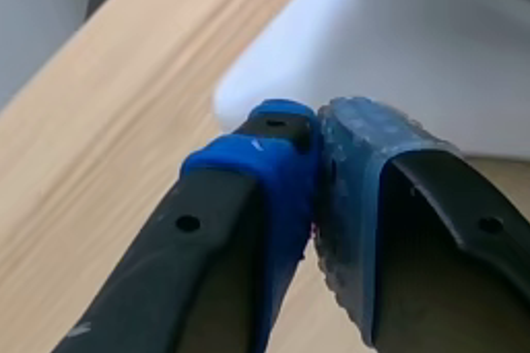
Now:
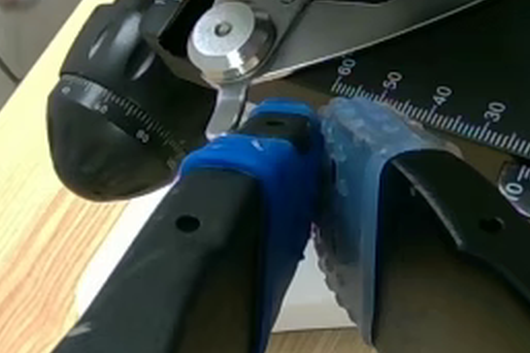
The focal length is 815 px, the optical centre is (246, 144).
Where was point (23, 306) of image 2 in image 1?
[156, 118]
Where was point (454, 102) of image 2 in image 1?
out of view
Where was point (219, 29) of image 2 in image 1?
out of view
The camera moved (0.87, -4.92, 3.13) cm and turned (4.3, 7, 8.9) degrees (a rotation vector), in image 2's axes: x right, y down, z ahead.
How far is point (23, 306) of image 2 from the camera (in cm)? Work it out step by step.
Match in image 1: (156, 118)
Lens distortion: small
With the camera's turn undone = (156, 118) rotated by (-4.3, -7, -8.9) degrees = (55, 202)
Parallax in y = 202 - 306 = -104 px
Pixels from centre = 202 - 144 = 58 px
Depth = (focal length × move down - pixels from centre × move ahead) / parallax = (815 × (-4.92) - 58 × 3.13) / (-104) = (-4009.8 - 181.54) / (-104) = -4191.34 / (-104) = 40.3 cm
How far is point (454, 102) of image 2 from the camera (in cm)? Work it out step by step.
Match in image 1: out of view, so can't triangulate
Estimated depth ≈ 14.0 cm
